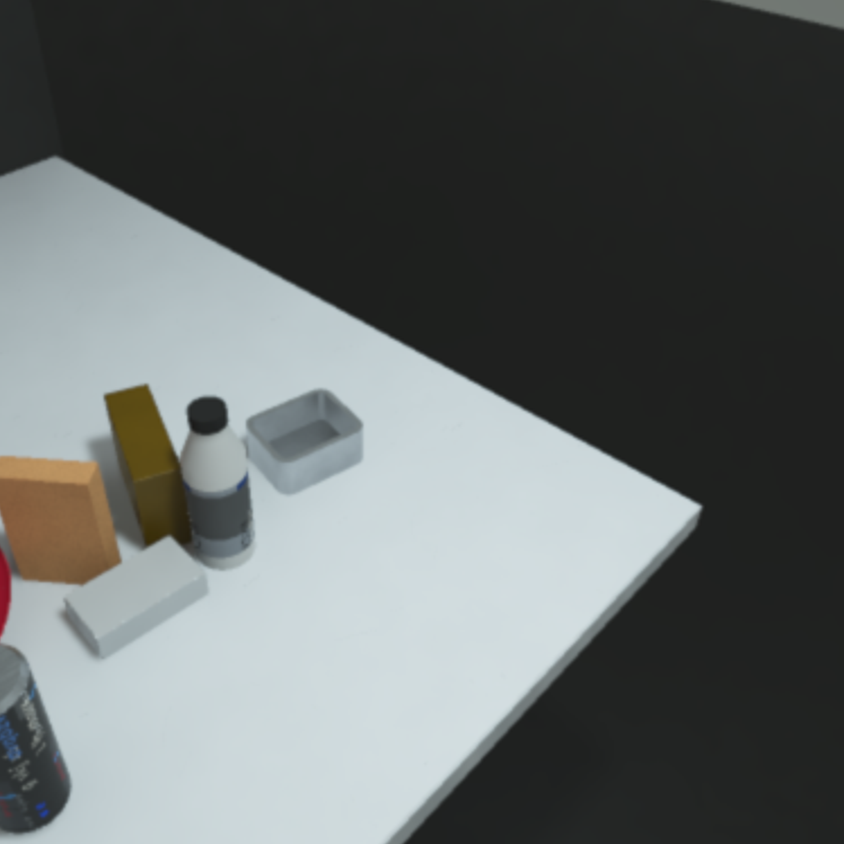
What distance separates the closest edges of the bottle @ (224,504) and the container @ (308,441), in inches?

2 inches

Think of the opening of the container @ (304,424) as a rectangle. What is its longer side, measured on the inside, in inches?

3 inches

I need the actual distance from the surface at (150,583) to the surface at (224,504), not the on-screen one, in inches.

3 inches

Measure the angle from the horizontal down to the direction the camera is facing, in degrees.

41 deg

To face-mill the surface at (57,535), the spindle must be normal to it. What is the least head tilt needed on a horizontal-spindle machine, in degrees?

0 deg

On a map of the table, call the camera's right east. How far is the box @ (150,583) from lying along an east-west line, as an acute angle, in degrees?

44 deg

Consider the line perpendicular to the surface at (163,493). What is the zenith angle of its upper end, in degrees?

90 deg

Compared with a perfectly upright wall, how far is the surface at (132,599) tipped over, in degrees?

89 deg

